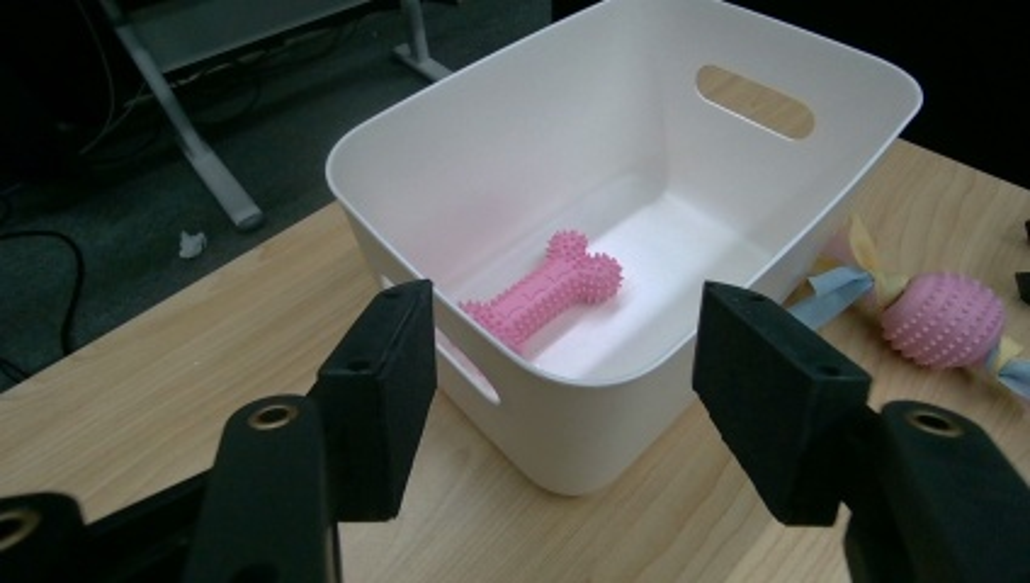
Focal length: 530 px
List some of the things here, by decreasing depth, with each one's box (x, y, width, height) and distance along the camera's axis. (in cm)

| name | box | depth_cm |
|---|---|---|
| crumpled white paper | [180, 231, 26, 29] | 125.5 |
| white plastic bin | [328, 0, 593, 496] | 38.0 |
| pink bone toy | [459, 231, 163, 121] | 33.6 |
| pink spiky ball toy | [882, 272, 121, 97] | 29.3 |

